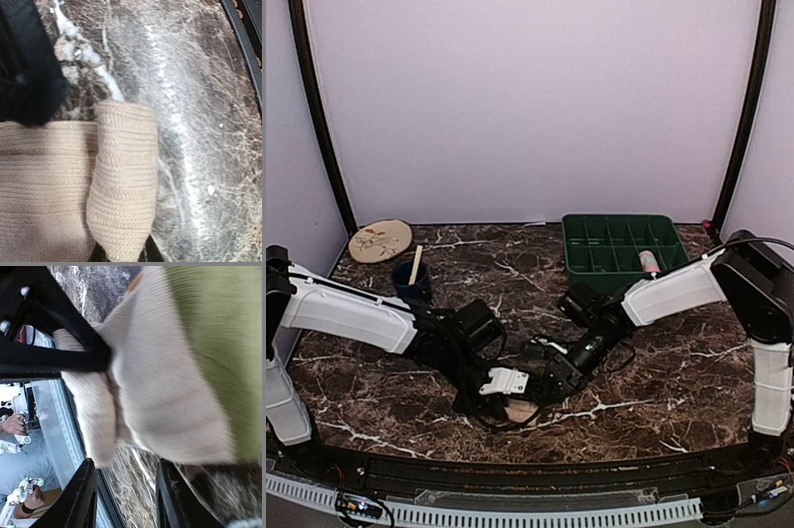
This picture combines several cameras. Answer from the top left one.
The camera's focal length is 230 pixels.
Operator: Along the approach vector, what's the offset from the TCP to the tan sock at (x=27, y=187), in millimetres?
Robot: 7 millimetres.
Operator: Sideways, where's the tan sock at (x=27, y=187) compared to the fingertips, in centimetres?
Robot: 4.2 centimetres to the left.
